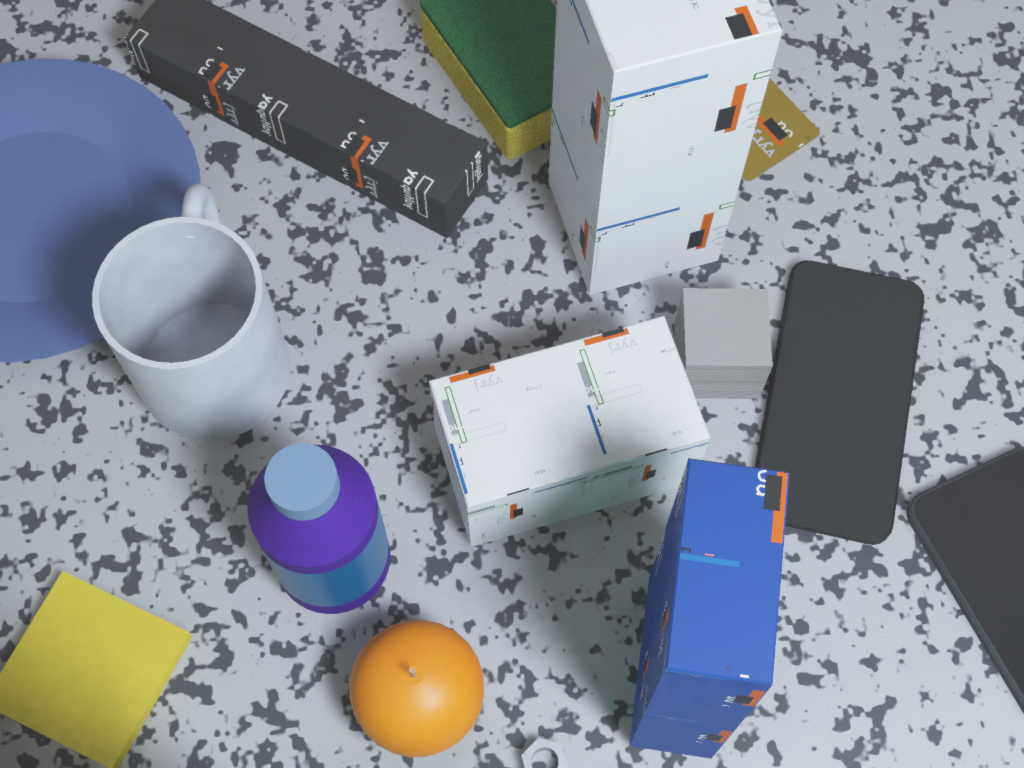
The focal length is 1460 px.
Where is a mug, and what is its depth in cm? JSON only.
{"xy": [190, 315], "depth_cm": 76.6}
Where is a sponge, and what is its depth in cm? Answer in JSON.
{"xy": [498, 63], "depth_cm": 78.7}
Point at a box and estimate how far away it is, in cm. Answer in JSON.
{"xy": [711, 609], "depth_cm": 53.1}
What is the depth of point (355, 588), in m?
0.680
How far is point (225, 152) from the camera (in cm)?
80.9
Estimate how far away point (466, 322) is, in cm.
76.9
